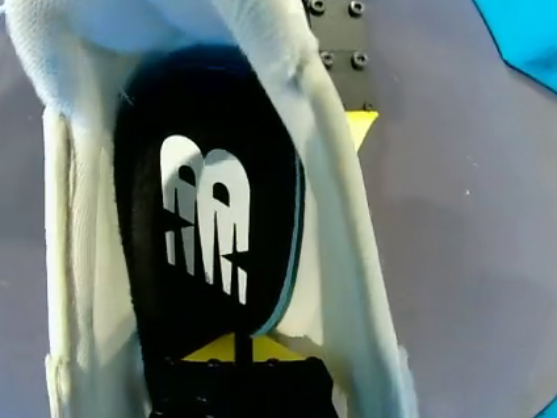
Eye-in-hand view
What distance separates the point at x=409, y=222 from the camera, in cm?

Around 14.2 cm.

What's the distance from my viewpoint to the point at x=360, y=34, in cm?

Around 8.0 cm.

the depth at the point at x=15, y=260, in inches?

The depth is 4.6 in.

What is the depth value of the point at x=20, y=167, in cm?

I'd estimate 12.1 cm.

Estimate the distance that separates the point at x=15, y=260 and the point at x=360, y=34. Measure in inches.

It's about 8.8 in.

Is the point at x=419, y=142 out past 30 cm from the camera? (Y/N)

N

